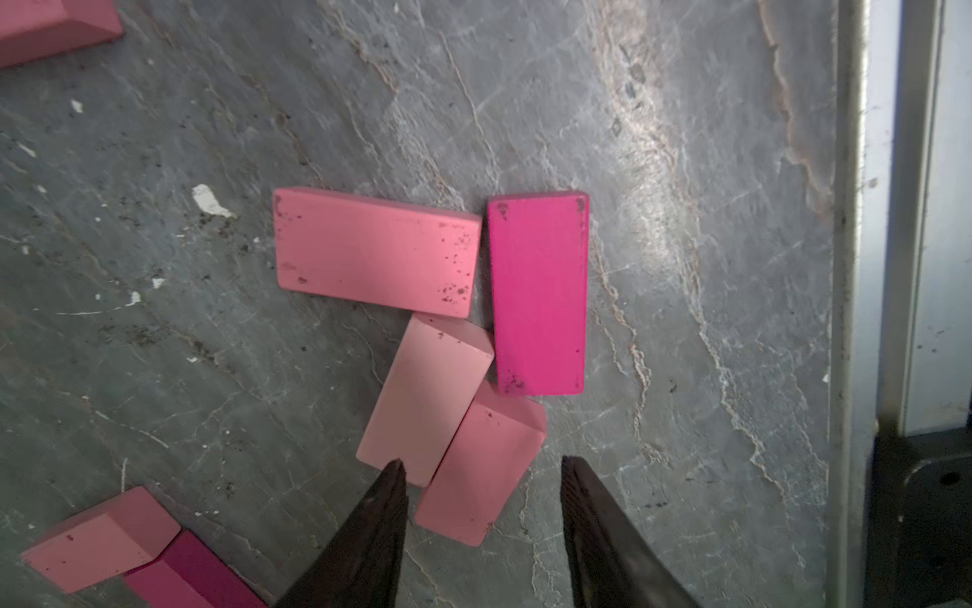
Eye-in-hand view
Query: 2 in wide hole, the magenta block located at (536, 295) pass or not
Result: yes
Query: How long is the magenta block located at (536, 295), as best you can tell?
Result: 2.4 in
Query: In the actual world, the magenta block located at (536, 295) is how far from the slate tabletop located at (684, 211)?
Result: 2.1 in
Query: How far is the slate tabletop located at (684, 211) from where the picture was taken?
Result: 4.2 in
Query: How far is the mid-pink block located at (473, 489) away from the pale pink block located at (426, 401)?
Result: 1.6 in
